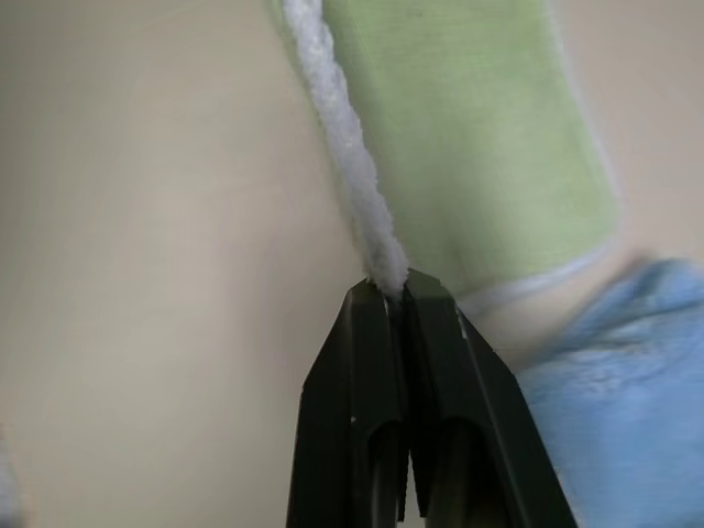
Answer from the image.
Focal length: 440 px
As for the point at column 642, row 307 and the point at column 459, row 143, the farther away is the point at column 459, row 143.
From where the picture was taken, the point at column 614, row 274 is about 8.4 in away.
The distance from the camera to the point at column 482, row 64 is 8.2 in.
